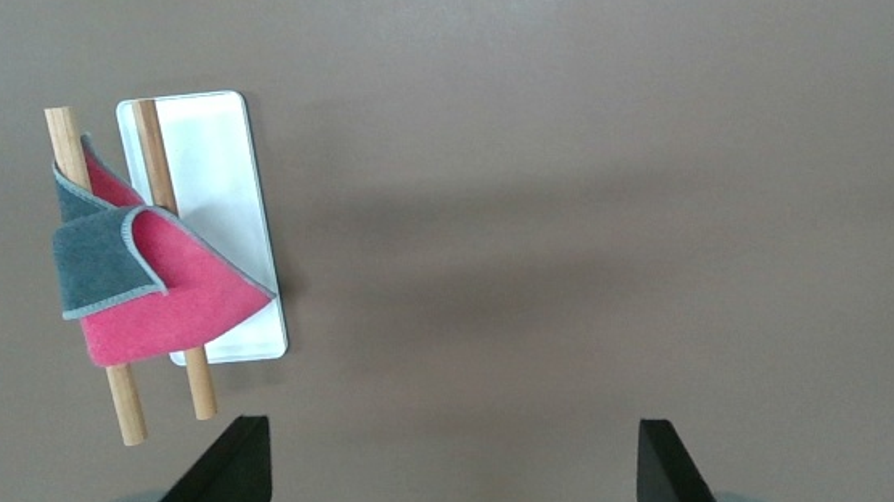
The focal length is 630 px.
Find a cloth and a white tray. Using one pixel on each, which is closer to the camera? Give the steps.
Cloth: pixel (147, 285), depth ≈ 42.2 cm
White tray: pixel (208, 140), depth ≈ 53.4 cm
Compare the depths: 42.2 < 53.4
Answer: cloth
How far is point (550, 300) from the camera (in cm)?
56.8
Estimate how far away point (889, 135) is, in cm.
53.8
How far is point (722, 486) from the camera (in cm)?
60.7
